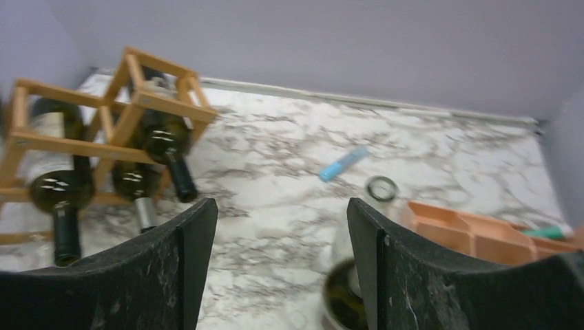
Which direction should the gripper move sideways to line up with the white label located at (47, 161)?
left
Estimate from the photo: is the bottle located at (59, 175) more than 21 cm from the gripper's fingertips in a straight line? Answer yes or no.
yes
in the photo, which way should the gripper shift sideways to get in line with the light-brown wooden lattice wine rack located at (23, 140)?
left
